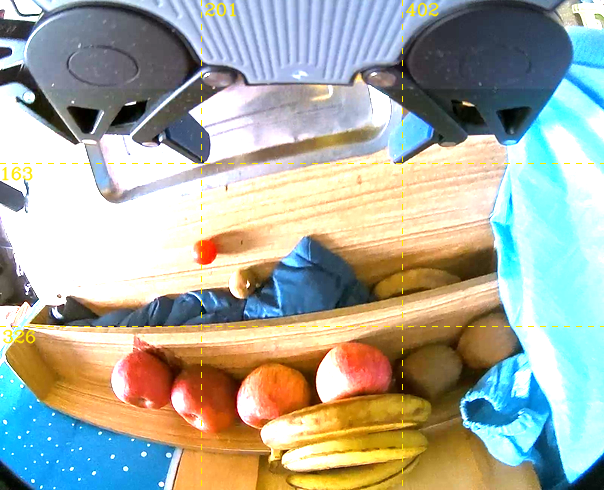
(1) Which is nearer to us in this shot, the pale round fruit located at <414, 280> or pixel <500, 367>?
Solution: I'd say pixel <500, 367>.
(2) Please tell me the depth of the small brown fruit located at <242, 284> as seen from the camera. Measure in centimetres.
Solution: The depth is 26.2 cm.
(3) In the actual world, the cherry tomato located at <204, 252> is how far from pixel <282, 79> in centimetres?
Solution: The distance is about 21.9 cm.
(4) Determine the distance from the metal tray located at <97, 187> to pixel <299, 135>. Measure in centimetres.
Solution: Around 21.0 cm, point to point.
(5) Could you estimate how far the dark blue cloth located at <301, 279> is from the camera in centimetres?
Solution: 25.0 cm.
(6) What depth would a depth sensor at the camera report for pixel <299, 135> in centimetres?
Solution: Roughly 22.6 cm.
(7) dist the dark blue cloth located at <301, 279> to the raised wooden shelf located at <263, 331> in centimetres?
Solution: The distance is about 5.9 cm.
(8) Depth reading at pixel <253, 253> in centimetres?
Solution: Roughly 27.4 cm from the viewpoint.
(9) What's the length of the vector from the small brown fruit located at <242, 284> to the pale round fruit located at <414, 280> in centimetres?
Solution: Roughly 16.9 cm in a straight line.
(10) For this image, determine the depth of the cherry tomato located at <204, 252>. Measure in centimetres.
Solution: It's 25.3 cm away.
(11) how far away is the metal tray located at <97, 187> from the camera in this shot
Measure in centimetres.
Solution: 23.0 cm or so.
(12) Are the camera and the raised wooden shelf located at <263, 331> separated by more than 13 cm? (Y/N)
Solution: Y.
